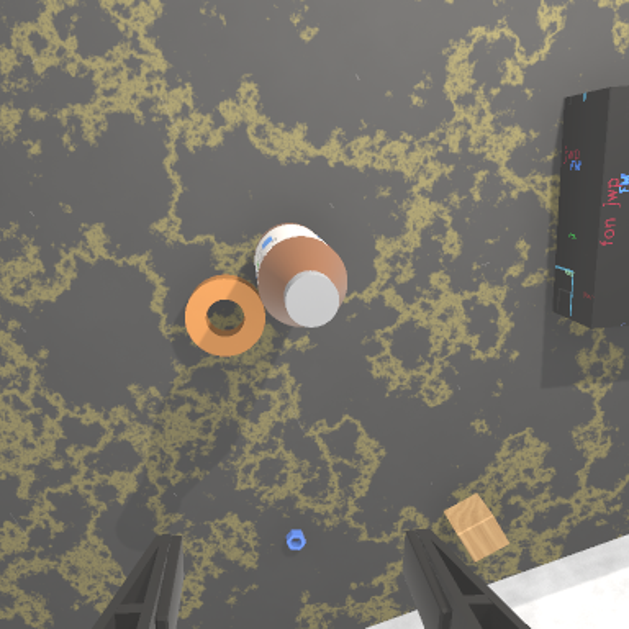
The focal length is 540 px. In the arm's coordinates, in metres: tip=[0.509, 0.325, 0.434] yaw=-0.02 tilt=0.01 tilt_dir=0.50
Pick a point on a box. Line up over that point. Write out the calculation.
Box: at (623, 207)
Spot straight below the gripper: (256, 272)
Error right in the image ≈ 0.270 m
Error up in the image ≈ 0.057 m
Image right, in the arm's axes = (cos(yaw), sin(yaw)) = (cos(-0.02), sin(-0.02)) = (1.000, -0.020)
Image up, in the arm's axes = (-sin(yaw), cos(yaw)) = (0.020, 1.000)
Move = error right × image right + error up × image up = 0.270 × (1.000, -0.020) + 0.057 × (0.020, 1.000) = (0.271, 0.052) m
Target = tip + move = (0.509, 0.325) + (0.271, 0.052) = (0.780, 0.377) m
Distance to move = √(0.271² + 0.052²) = 0.276 m
Lined up already (within 0.02 m)? 0.276 ≥ 0.02, so no
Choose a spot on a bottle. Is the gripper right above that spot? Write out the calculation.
Bottle: at (305, 289)
Spot straight below the gripper: (256, 272)
Error right in the image ≈ 0.024 m
Error up in the image ≈ 0.019 m, after correcting for the viewing angle (in raw pixels, the point is below the landing spot)
Image right, in the arm's axes = (cos(yaw), sin(yaw)) = (cos(-0.02), sin(-0.02)) = (1.000, -0.020)
Image up, in the arm's axes = (-sin(yaw), cos(yaw)) = (0.020, 1.000)
Move = error right × image right + error up × image up = 0.024 × (1.000, -0.020) + 0.019 × (0.020, 1.000) = (0.024, 0.019) m
Target = tip + move = (0.509, 0.325) + (0.024, 0.019) = (0.533, 0.344) m
Distance to move = √(0.024² + 0.019²) = 0.031 m
Lined up (within 0.02 m)? 0.031 ≥ 0.02, so no
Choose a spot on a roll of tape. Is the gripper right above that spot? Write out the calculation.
Roll of tape: at (213, 334)
Spot straight below the gripper: (256, 272)
Error right in the image ≈ -0.036 m
Error up in the image ≈ -0.049 m
Image right, in the arm's axes = (cos(yaw), sin(yaw)) = (cos(-0.02), sin(-0.02)) = (1.000, -0.020)
Image up, in the arm's axes = (-sin(yaw), cos(yaw)) = (0.020, 1.000)
Move = error right × image right + error up × image up = -0.036 × (1.000, -0.020) + (-0.049) × (0.020, 1.000) = (-0.037, -0.048) m
Target = tip + move = (0.509, 0.325) + (-0.037, -0.048) = (0.472, 0.277) m
Distance to move = √((-0.037)² + (-0.048)²) = 0.061 m
Lined up (within 0.02 m)? 0.061 ≥ 0.02, so no
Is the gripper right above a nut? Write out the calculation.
Nut: at (298, 543)
Spot straight below the gripper: (256, 272)
Error right in the image ≈ 0.040 m
Error up in the image ≈ -0.264 m
Image right, in the arm's axes = (cos(yaw), sin(yaw)) = (cos(-0.02), sin(-0.02)) = (1.000, -0.020)
Image up, in the arm's axes = (-sin(yaw), cos(yaw)) = (0.020, 1.000)
Move = error right × image right + error up × image up = 0.040 × (1.000, -0.020) + (-0.264) × (0.020, 1.000) = (0.035, -0.265) m
Target = tip + move = (0.509, 0.325) + (0.035, -0.265) = (0.544, 0.060) m
Distance to move = √(0.035² + (-0.265)²) = 0.267 m
Lined up (within 0.02 m)? 0.267 ≥ 0.02, so no
